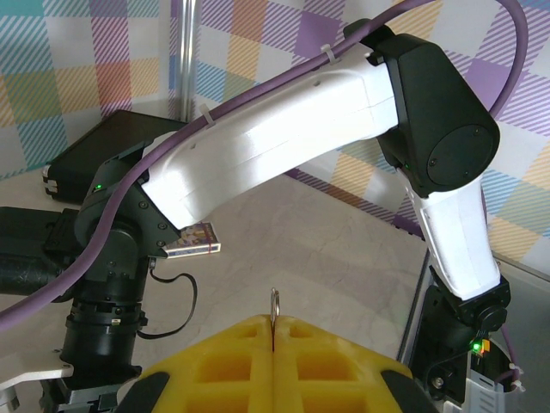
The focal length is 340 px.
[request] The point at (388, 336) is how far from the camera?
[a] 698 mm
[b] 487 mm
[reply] b
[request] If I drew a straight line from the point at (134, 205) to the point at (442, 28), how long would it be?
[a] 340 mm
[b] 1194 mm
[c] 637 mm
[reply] c
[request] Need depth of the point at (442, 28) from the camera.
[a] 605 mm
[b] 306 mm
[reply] a
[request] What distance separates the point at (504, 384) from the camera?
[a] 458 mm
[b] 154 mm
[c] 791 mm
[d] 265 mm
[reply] a
